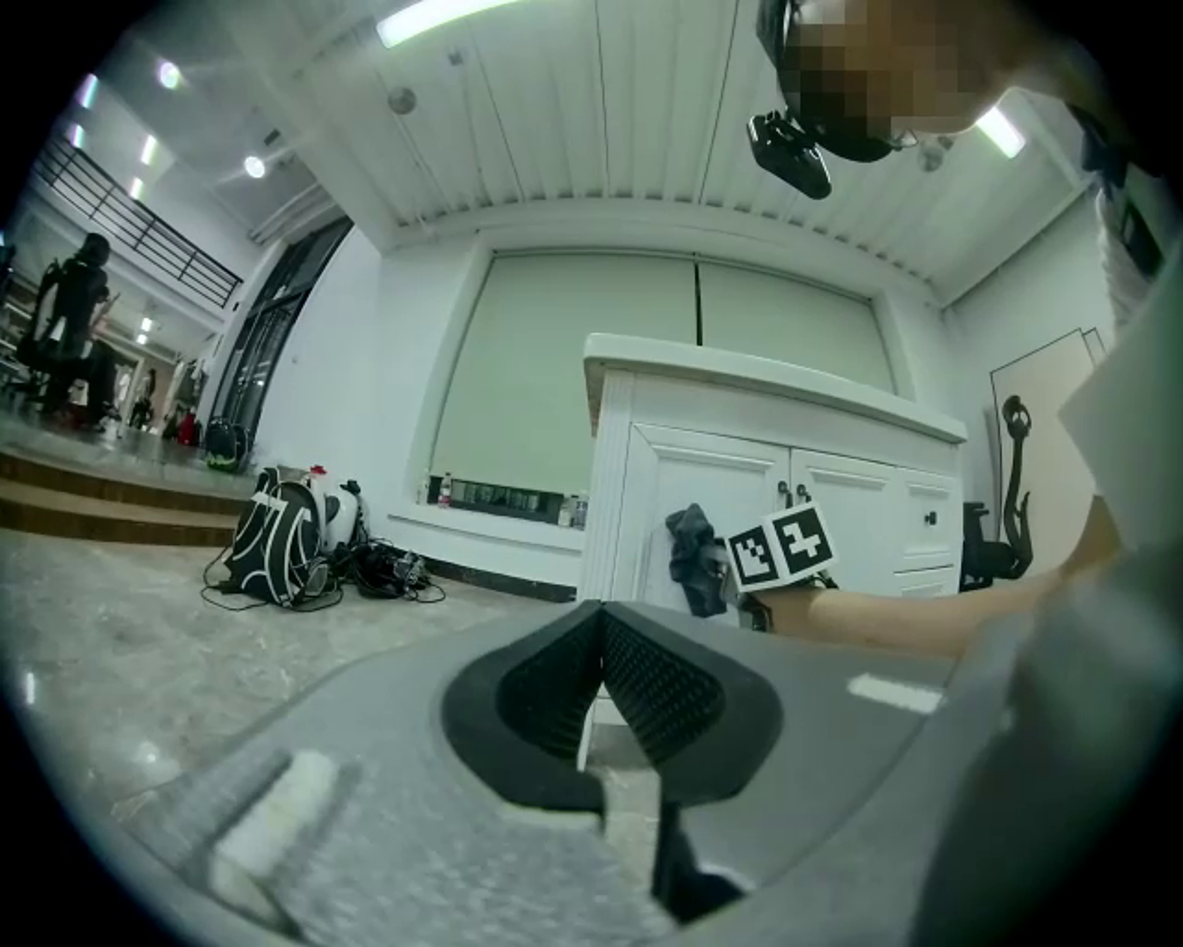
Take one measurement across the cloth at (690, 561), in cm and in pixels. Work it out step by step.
Actual size: about 6.2 cm
Opposite edges: (669, 565), (713, 558)
Size in the image = sqrt((713 - 669)^2 + (565 - 558)^2) = 45 px
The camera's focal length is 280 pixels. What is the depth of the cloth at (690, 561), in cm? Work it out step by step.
Distance = focal length * actual size / size in the image = 280 * 6.2 / 45 = 38.6 cm
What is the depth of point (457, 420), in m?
1.752
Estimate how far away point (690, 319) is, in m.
1.745
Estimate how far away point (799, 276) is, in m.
1.752
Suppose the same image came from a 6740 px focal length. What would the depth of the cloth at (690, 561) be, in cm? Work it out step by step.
Distance = focal length * actual size / size in the image = 6740 * 6.2 / 45 = 928.6 cm
